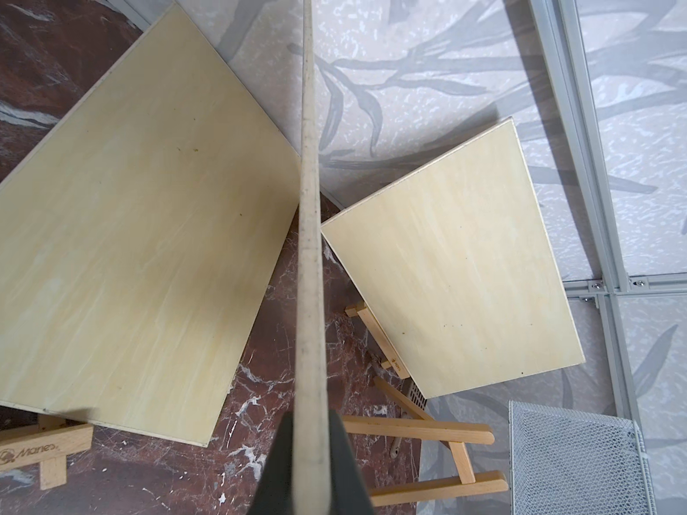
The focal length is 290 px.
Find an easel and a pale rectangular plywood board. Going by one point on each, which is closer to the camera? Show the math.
Easel: pixel (39, 443), depth ≈ 24.1 cm
Pale rectangular plywood board: pixel (83, 303), depth ≈ 27.0 cm
Compare the depths: 24.1 < 27.0
Closer to the camera: easel
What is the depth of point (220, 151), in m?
0.408
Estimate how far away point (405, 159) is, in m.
0.517
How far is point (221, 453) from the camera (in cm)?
38.4
